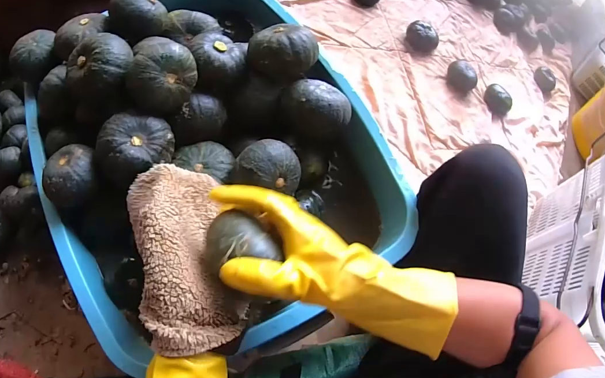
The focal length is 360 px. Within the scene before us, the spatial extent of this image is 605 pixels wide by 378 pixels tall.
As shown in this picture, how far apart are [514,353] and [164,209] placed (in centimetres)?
35.8

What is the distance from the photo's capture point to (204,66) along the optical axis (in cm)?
43.9

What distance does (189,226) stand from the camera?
0.342m

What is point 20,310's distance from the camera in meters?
0.582

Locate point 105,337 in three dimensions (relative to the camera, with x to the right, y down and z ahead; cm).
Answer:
(-22.9, 17.6, 34.7)

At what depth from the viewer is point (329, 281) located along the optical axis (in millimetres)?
284

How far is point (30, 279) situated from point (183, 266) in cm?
60.6

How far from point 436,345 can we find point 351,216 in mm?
268

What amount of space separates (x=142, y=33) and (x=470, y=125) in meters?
0.819

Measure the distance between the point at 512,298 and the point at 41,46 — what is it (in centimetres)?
69.3

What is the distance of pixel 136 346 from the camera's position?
0.367 meters

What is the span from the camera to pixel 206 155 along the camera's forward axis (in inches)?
17.80

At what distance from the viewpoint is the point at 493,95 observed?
2.993ft

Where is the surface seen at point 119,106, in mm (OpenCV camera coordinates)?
(-265, -129, 468)

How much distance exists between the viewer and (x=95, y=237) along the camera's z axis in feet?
1.457

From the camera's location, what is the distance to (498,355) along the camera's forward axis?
0.266 metres

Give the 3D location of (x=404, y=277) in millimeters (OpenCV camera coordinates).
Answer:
(92, 75, 297)
